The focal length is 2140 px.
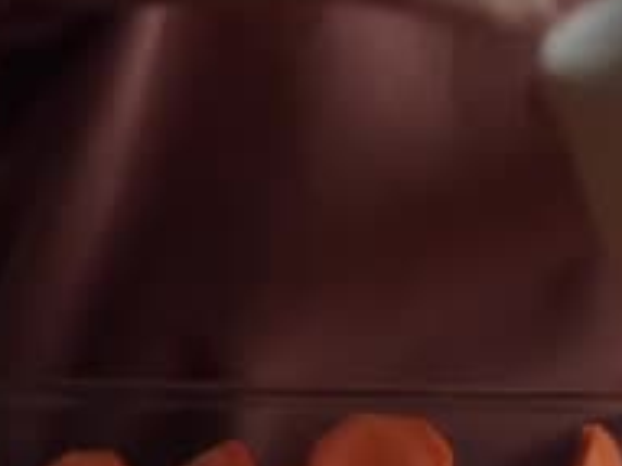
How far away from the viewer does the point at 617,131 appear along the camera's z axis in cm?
39

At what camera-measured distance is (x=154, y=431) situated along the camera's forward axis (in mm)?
535

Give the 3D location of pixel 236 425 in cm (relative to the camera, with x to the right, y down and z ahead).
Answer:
(-2, 5, 53)

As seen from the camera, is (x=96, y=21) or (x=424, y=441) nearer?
(x=424, y=441)

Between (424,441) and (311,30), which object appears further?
(311,30)

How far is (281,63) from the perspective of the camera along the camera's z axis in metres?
0.61

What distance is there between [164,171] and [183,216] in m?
0.02

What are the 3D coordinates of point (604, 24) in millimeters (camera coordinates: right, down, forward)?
(59, -42, 432)

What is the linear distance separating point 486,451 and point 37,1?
166mm

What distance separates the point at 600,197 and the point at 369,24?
8.1 inches

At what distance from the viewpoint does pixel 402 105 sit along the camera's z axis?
60 cm

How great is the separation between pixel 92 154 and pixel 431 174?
95 mm

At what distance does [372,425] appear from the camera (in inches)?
20.2

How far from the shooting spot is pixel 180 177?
24.4 inches

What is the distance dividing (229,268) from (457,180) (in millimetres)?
68

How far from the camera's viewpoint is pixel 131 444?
1.76ft

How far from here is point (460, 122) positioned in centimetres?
60

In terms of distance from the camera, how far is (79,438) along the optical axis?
533 millimetres

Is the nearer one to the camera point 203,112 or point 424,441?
point 424,441

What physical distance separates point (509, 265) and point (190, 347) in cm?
9

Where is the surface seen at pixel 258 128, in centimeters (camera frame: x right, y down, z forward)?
(-1, -3, 61)
